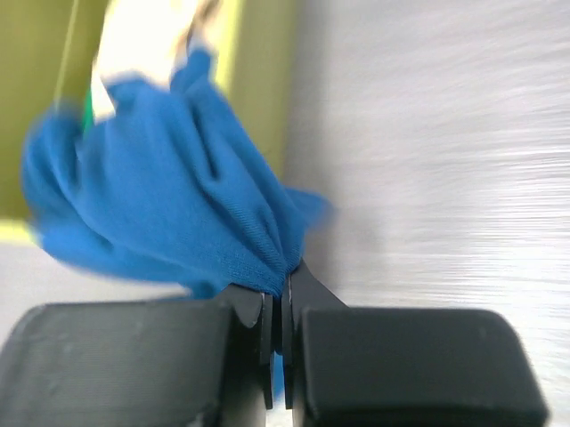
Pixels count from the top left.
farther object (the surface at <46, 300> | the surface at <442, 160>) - The surface at <46, 300>
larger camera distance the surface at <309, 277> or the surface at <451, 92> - The surface at <451, 92>
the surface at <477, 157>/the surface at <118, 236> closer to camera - The surface at <118, 236>
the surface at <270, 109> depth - 293 millimeters
